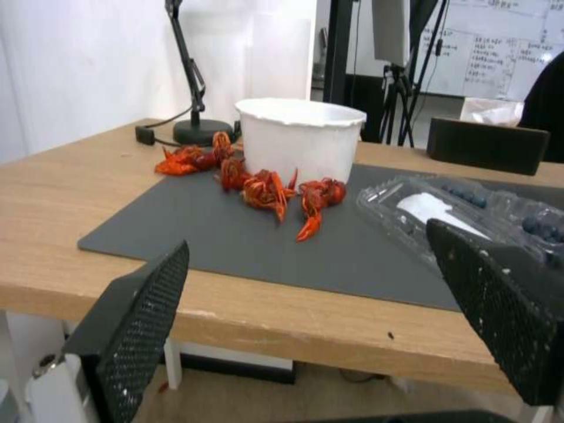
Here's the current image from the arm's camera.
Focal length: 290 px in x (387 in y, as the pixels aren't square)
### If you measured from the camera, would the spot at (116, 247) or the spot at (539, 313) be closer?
spot at (539, 313)

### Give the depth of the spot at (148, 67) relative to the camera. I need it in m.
0.837

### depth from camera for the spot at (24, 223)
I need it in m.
0.331

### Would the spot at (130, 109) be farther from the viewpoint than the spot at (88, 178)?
Yes

